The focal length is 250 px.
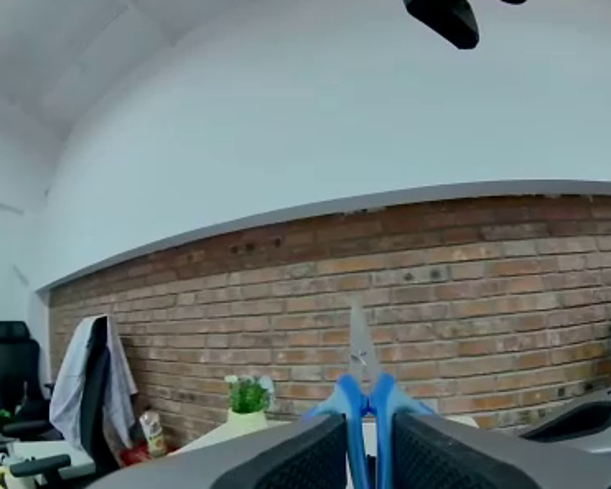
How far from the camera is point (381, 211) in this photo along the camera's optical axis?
2.740 ft

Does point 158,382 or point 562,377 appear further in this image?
point 158,382

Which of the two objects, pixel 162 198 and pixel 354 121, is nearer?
pixel 354 121

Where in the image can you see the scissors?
(364, 402)

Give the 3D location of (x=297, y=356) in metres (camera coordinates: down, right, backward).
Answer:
(0.383, -0.040, -0.810)

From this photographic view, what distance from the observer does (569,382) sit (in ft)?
1.37

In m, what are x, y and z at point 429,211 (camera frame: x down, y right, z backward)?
(-0.123, 0.405, -0.769)

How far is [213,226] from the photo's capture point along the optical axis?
952 millimetres

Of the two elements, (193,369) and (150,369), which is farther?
(150,369)

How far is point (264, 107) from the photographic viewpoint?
39.41 inches

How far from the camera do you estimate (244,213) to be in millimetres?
880

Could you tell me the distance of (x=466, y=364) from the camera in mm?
583

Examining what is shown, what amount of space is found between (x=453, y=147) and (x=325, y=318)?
2.241 feet

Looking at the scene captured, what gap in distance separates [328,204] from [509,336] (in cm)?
71.3

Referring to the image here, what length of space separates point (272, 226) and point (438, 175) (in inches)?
24.50

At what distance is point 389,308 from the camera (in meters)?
0.73

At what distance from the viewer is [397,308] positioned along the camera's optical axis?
0.72 m

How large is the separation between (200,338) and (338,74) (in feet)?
3.90
